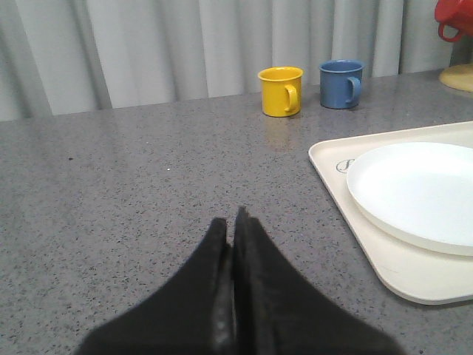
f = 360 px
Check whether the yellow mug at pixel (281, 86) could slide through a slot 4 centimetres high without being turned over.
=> No
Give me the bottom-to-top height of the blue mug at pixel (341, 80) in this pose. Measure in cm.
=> 6.7
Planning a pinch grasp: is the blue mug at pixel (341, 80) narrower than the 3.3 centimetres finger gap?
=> No
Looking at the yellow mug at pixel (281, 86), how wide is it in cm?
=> 6.7
